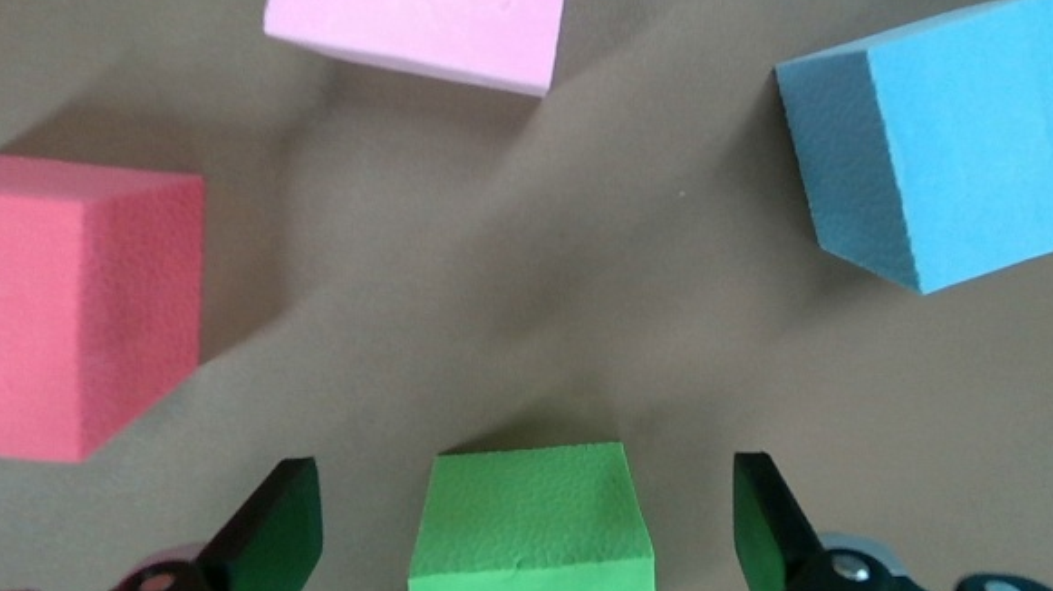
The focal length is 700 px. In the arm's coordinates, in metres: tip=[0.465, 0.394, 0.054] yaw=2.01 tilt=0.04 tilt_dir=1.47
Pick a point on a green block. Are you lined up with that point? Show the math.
Green block: pixel (530, 544)
Going straight down, the gripper lands at: (531, 376)
Offset right in the image: about -0.001 m
Offset up in the image: about -0.025 m
Image right, in the arm's axes = (cos(yaw), sin(yaw)) = (cos(2.01), sin(2.01)) = (-0.425, 0.905)
Image up, in the arm's axes = (-sin(yaw), cos(yaw)) = (-0.905, -0.425)
Move = offset right * image right + offset up * image up = -0.001 * (-0.425, 0.905) + (-0.025) * (-0.905, -0.425) = (0.023, 0.010) m
Target = tip + move = (0.465, 0.394) + (0.023, 0.010) = (0.488, 0.404) m
Distance to move = sqrt(0.023^2 + 0.010^2) = 0.025 m
Lined up (within 0.02 m)? 0.025 >= 0.02, so no
